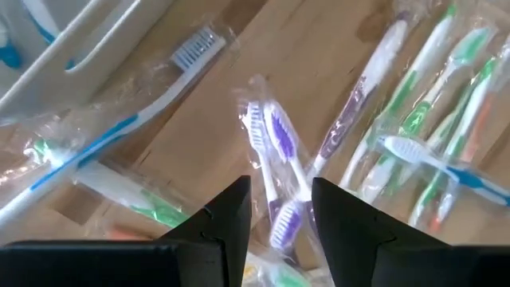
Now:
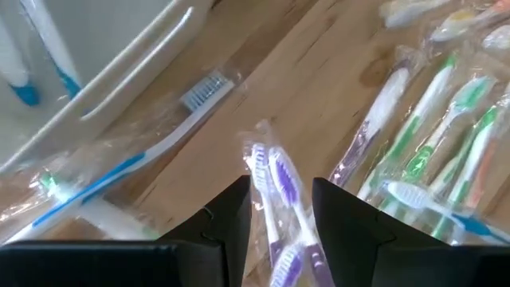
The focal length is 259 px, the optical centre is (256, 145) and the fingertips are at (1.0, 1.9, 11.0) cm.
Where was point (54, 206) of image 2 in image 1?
[50, 170]
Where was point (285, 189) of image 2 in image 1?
[282, 144]
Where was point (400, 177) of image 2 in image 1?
[397, 132]
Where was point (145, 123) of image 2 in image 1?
[135, 84]
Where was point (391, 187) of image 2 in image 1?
[388, 143]
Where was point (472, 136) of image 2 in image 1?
[469, 90]
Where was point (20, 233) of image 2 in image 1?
[19, 197]
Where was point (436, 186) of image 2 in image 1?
[432, 141]
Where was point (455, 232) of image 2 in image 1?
[450, 185]
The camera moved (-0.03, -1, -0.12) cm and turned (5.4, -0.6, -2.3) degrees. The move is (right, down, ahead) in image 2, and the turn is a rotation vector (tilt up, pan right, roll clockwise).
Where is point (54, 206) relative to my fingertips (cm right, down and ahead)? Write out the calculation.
In image 1: (50, 170)
Lens distortion: small
With the camera's turn undone = (50, 170) rotated by (-5.4, 0.6, 2.3) degrees = (51, 186)
Parallax in y = 186 - 206 = -20 px
Pixels from centre = 186 - 145 = 41 px
Depth = (focal length * move down - pixels from centre * move ahead) / parallax = (259 * (-1) - 41 * (-0.12)) / (-20) = (-259 - (-4.92)) / (-20) = -254.08 / (-20) = 12.7 cm
Right of the camera ~ -10.1 cm
Down from the camera ~ 3.0 cm
Offset = (right, down, depth) - fingertips = (-10.1, 3.0, 12.7) - (1.0, 1.9, 11.0) = (-11.1, 1.1, 1.7) cm
Between the fingers? no
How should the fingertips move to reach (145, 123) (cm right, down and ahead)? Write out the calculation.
In image 1: (135, 84)
Lens distortion: small
With the camera's turn undone = (135, 84) rotated by (-5.4, 0.6, 2.3) degrees = (142, 105)
Parallax in y = 105 - 123 = -18 px
Pixels from centre = 105 - 145 = -40 px
Depth = (focal length * move down - pixels from centre * move ahead) / parallax = (259 * (-1) - (-40) * (-0.12)) / (-18) = (-259 - 4.8) / (-18) = -263.8 / (-18) = 14.7 cm
Right of the camera = (x - centre x) * depth / focal length = (145 - 256) * 14.7 / 259 = -6.3 cm
Down from the camera = (y - centre y) * depth / focal length = (123 - 145) * 14.7 / 259 = -1.2 cm
Offset = (right, down, depth) - fingertips = (-6.3, -1.2, 14.7) - (1.0, 1.9, 11.0) = (-7.3, -3.1, 3.7) cm
Between the fingers? no
